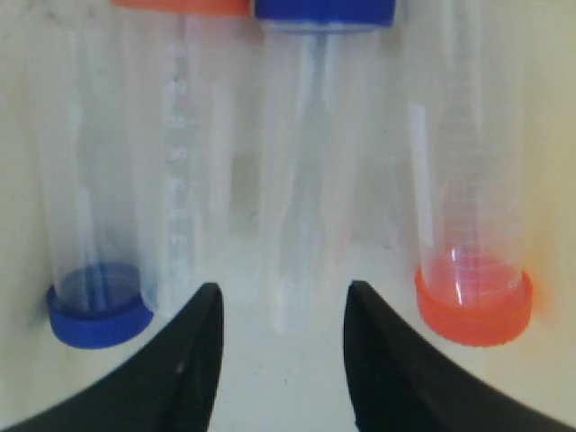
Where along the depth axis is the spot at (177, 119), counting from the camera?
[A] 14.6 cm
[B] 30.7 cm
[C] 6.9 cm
A
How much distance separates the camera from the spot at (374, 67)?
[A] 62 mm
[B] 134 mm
B
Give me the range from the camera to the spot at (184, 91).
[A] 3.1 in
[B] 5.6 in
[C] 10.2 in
B
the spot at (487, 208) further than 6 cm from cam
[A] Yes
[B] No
A
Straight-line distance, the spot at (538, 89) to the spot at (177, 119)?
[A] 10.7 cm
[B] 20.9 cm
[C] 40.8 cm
A
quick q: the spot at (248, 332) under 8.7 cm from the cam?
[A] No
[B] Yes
A
